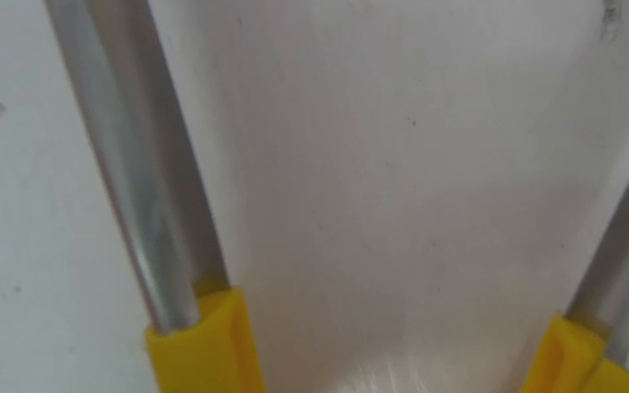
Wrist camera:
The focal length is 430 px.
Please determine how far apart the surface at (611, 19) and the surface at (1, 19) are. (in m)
~0.130 m
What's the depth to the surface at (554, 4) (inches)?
~3.3 in
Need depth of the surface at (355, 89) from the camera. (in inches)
~3.6 in
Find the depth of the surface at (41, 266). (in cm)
~10.6 cm
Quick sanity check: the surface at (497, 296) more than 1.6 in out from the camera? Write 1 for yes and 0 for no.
1
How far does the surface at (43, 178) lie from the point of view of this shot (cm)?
~10.2 cm
